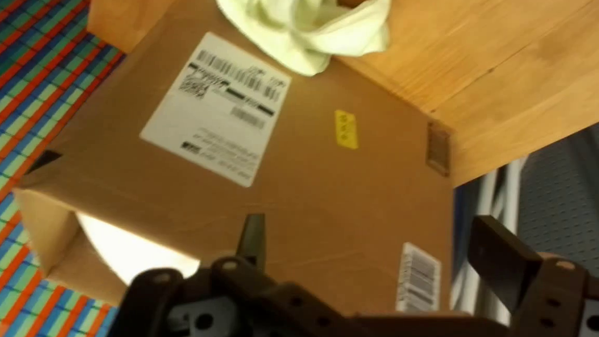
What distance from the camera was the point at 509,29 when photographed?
419 mm

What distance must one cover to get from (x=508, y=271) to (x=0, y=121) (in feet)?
2.721

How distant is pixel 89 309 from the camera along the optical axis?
2.135ft

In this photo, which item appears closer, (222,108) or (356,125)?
(222,108)

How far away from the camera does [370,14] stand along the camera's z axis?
397 mm

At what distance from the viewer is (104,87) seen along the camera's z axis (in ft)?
1.036

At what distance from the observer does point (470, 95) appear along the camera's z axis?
49.9cm

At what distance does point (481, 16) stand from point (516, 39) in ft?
0.163

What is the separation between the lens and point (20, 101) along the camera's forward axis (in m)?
0.712

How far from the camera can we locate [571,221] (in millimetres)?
1000

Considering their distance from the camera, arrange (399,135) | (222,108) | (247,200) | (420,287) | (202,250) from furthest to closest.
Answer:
(399,135), (420,287), (222,108), (247,200), (202,250)

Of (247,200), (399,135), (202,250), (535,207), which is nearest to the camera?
(202,250)

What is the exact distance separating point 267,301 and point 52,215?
339mm

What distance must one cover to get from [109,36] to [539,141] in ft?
2.055

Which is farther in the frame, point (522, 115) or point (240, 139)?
point (522, 115)

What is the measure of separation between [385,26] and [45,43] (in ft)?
2.311

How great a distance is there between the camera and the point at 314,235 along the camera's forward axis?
0.349 m

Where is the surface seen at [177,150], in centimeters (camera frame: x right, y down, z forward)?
(-10.1, -1.5, 31.6)

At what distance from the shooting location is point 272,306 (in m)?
0.089

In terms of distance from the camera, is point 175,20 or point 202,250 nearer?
point 202,250

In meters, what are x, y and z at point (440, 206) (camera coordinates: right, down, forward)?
(0.173, 0.047, 0.470)

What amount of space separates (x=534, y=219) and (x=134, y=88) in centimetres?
114.0

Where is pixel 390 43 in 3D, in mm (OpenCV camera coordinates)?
(111, -152, 470)
